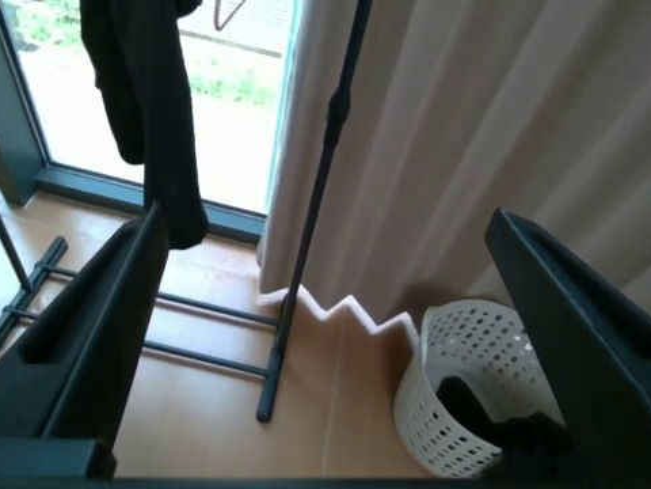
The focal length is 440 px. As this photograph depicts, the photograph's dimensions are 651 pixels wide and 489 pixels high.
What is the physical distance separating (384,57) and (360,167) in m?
0.241

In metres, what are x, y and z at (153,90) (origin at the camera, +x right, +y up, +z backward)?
(-0.223, 0.200, -0.552)

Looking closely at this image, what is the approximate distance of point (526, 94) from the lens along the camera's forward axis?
0.774 meters

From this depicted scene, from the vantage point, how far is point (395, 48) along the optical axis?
758 millimetres

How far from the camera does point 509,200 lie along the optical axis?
954 millimetres

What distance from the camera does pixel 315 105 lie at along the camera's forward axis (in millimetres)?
848

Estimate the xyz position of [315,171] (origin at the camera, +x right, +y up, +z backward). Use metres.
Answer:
(-0.023, 0.161, -0.972)

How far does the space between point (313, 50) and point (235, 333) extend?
31.78 inches

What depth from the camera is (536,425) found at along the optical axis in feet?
3.281

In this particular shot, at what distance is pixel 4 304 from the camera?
44.36 inches

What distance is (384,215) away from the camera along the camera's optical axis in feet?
3.420

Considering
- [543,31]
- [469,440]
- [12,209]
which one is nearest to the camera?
[543,31]

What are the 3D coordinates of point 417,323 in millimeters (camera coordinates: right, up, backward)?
(258, -225, -1260)

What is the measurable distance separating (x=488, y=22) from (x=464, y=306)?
642 mm

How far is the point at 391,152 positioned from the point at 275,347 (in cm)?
60.0

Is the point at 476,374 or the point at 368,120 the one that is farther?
the point at 476,374

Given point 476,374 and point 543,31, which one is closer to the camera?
point 543,31

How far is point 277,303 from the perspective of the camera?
1.355 m

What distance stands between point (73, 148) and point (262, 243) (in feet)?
2.519

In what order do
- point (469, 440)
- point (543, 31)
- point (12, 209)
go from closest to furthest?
point (543, 31) < point (469, 440) < point (12, 209)

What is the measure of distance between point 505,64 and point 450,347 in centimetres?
71.3

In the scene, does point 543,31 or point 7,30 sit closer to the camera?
point 543,31

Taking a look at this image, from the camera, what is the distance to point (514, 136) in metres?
0.834
